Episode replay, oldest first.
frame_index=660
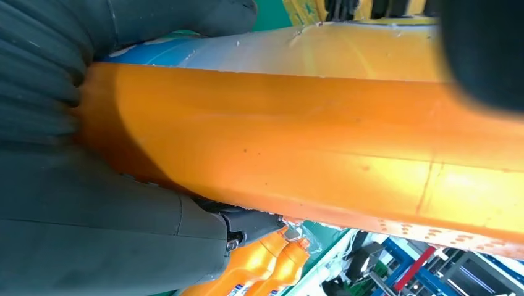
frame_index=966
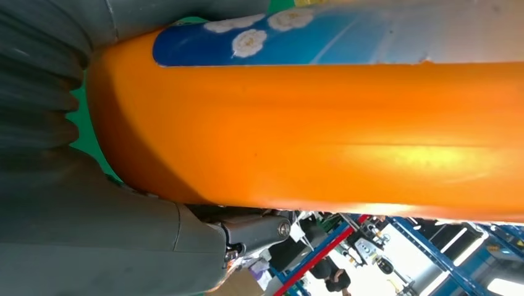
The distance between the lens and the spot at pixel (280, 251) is 100.2 centimeters.
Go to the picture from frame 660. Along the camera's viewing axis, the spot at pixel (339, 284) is 101.6 centimeters out.
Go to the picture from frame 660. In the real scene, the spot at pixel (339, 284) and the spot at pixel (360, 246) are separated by 16.9 centimeters, point to point.
